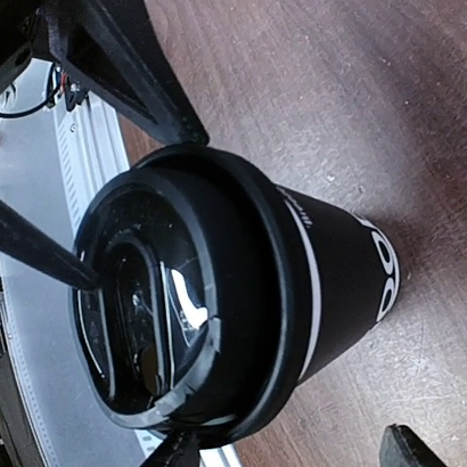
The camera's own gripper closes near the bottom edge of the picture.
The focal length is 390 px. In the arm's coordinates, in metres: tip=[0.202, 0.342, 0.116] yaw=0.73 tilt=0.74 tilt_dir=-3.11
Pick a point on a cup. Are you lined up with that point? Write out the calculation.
Cup: at (242, 281)
Where the gripper would land if lowered straight down: (413, 357)
Gap right in the image ~ -0.001 m
Gap up in the image ~ 0.045 m
Image right, in the arm's axes = (cos(yaw), sin(yaw)) = (cos(0.73), sin(0.73)) = (0.745, 0.667)
Image up, in the arm's axes = (-sin(yaw), cos(yaw)) = (-0.667, 0.745)
Move = gap right * image right + gap up * image up = -0.001 * (0.745, 0.667) + 0.045 * (-0.667, 0.745) = (-0.031, 0.033) m
Target = tip + move = (0.202, 0.342) + (-0.031, 0.033) = (0.171, 0.375) m
Length of the move = sqrt((-0.031)**2 + 0.033**2) = 0.045 m
Lined up (within 0.02 m)? 0.045 >= 0.02, so no
